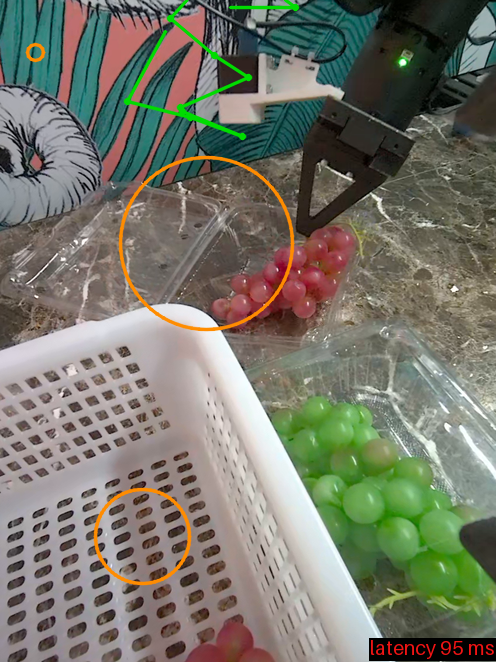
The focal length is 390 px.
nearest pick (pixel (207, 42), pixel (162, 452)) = pixel (162, 452)
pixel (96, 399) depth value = 263mm
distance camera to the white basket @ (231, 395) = 196mm
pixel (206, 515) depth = 263mm
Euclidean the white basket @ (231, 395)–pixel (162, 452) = 121mm
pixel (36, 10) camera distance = 446mm
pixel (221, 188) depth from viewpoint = 522mm
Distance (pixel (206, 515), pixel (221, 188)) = 405mm
